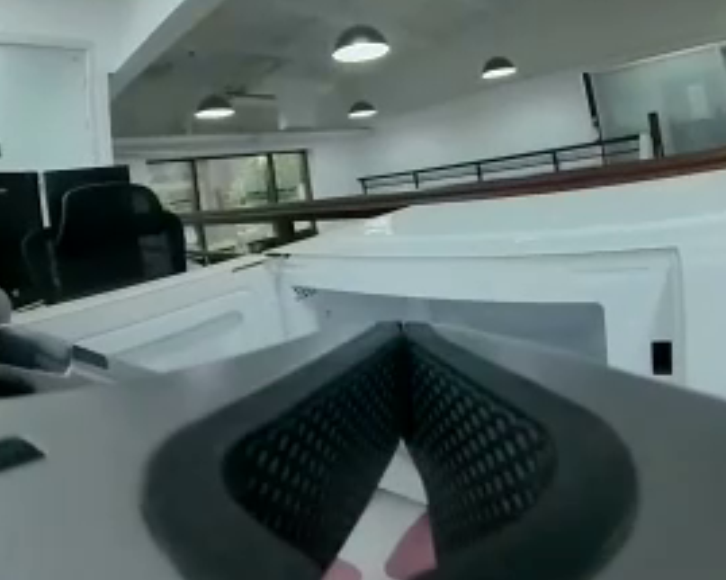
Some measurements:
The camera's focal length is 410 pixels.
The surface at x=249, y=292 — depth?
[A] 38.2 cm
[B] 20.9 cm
[A]
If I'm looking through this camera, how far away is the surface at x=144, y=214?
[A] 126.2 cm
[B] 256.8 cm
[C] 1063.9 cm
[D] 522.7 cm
[A]
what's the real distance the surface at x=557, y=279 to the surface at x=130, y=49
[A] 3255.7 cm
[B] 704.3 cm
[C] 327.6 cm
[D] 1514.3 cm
[C]
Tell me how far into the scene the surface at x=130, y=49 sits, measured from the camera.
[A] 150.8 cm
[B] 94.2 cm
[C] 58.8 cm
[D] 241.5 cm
[D]
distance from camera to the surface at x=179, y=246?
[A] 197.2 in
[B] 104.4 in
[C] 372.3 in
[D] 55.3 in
[D]
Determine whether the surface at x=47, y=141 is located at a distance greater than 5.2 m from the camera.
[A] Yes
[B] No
[B]
